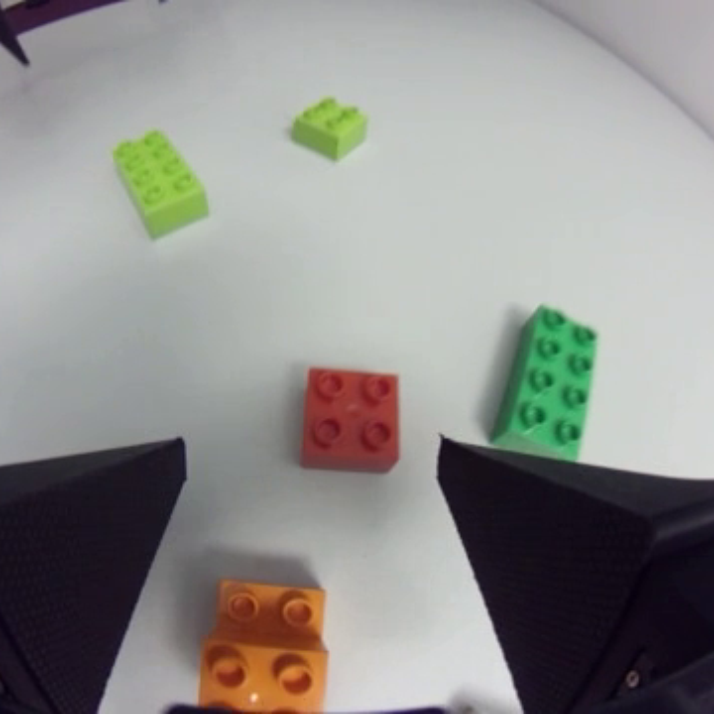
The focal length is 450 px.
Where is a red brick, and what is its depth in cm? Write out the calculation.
Pixel: (352, 415)
Endpoints: (304, 417), (399, 423)
Size in the image = sqrt((399 - 304)^2 + (423 - 417)^2) = 95 px
Actual size ≈ 3.1 cm
Distance from the camera = focal length * actual size / size in the image = 450 * 3.1 / 95 = 14.7 cm
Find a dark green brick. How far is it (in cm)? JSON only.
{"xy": [550, 371], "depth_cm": 15.7}
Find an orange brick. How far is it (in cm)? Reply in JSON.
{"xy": [266, 639], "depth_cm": 9.8}
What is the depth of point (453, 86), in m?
0.315
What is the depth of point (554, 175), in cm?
26.2
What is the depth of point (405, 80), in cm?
31.1
